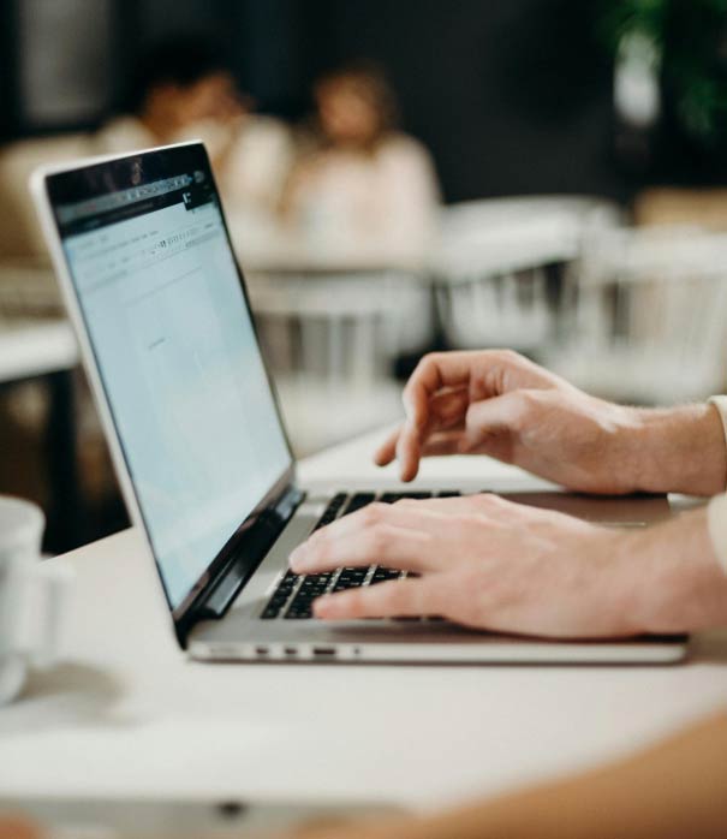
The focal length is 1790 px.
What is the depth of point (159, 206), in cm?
101.2
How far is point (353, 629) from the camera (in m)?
0.93
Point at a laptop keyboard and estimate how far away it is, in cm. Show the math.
Location: (341, 578)
Edges: (264, 619), (454, 492)
Size in pixels = sqrt((454 - 264)^2 + (619 - 492)^2) = 229 px
Physical size: about 12.5 cm
Depth = focal length * physical size / size in pixels = 1790 * 12.5 / 229 = 97.7 cm
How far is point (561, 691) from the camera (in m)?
0.87
